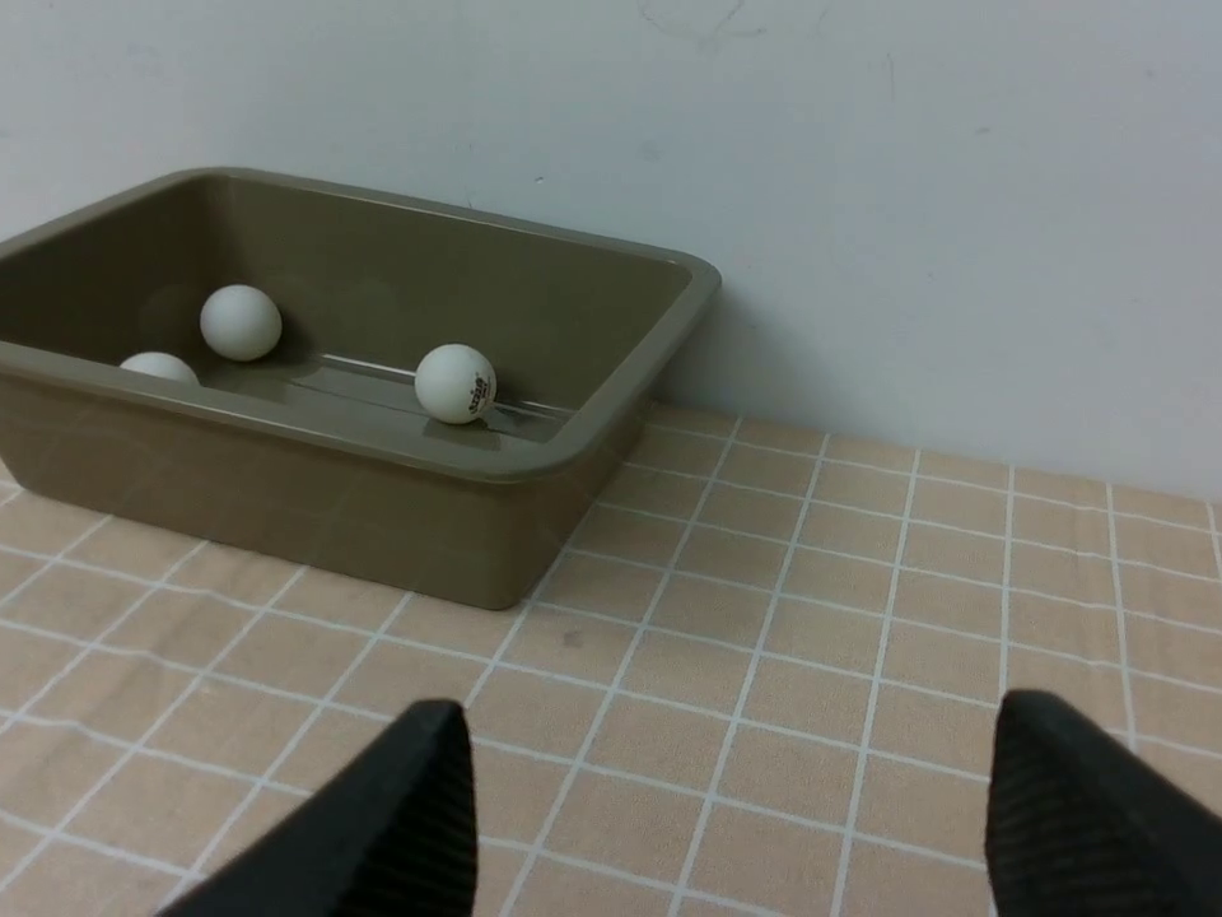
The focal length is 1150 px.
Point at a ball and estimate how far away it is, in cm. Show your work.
Pixel: (453, 380)
Opposite edges: (415, 383), (495, 383)
Size in the image = 495 - 415 = 80 px
Physical size ≈ 3.9 cm
Depth = focal length × physical size / size in the image = 1150 × 3.9 / 80 = 56.1 cm
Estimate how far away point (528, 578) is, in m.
0.469
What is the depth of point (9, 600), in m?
0.452
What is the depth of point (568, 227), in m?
0.598
